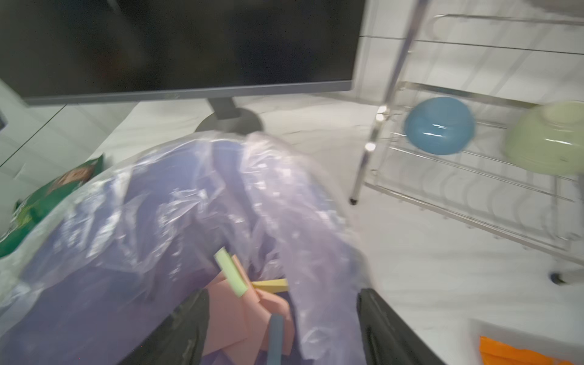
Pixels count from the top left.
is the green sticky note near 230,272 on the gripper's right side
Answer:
no
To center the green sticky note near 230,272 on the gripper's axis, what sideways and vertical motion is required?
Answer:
left by 8.2cm; down by 16.1cm
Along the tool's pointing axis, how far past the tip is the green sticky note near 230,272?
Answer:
15.5cm
